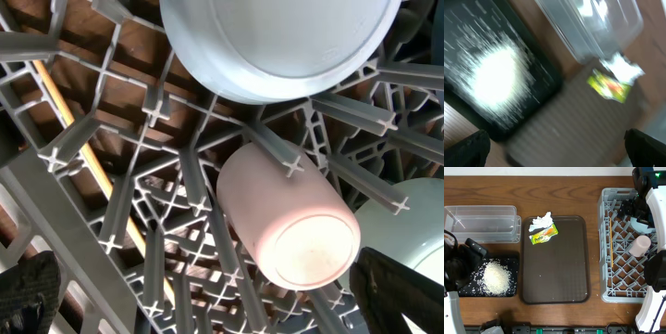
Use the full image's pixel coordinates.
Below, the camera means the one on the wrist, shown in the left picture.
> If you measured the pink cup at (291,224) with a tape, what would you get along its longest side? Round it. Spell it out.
Ten centimetres
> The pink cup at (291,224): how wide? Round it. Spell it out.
Six centimetres
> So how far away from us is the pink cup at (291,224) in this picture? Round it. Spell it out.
Fifteen centimetres
